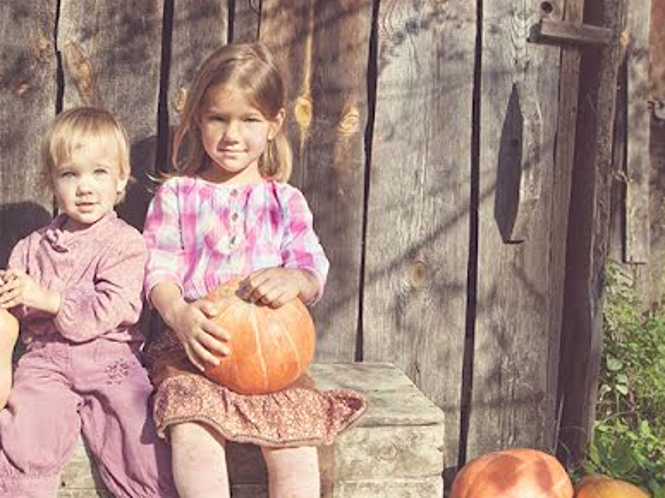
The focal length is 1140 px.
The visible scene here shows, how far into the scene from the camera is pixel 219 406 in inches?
124

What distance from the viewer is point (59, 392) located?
323 centimetres

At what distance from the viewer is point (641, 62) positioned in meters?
6.38

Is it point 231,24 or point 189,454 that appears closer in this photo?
point 189,454

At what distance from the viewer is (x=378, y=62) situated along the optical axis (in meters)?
3.84

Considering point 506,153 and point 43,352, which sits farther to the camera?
point 506,153

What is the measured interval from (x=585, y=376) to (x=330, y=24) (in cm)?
154

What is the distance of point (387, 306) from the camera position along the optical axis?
395 centimetres

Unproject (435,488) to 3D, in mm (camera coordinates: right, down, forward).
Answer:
(313, 727, 3422)

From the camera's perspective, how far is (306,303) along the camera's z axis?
3.43 metres

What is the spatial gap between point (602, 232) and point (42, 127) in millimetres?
1943

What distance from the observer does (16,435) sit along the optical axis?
311 cm

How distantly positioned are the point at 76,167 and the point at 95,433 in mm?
790

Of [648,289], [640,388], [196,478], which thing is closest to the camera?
[196,478]

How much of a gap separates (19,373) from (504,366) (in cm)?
169

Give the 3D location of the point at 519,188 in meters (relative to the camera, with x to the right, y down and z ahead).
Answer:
(0.65, -0.21, 3.91)

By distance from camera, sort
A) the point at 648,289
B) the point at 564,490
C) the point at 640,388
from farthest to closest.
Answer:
the point at 648,289 → the point at 640,388 → the point at 564,490

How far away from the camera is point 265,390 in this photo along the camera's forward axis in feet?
10.5

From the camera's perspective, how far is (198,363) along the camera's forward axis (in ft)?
10.4

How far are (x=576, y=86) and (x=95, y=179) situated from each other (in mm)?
1691

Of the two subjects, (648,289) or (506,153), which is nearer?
(506,153)

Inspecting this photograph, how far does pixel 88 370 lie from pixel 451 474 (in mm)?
1438

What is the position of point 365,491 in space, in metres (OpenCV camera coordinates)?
(0.10, 0.73, 3.39)
